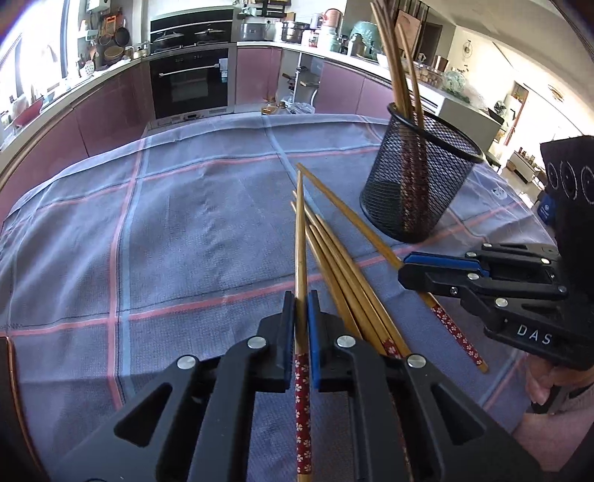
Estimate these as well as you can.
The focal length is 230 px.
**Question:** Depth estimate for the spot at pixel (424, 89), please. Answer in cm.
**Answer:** 55cm

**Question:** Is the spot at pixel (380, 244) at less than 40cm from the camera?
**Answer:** Yes

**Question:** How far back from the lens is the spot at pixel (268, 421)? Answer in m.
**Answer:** 0.09m

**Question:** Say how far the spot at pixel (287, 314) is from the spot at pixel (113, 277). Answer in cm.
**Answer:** 13cm

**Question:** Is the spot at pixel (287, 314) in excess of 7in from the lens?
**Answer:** No

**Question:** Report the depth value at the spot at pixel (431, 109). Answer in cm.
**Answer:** 57cm

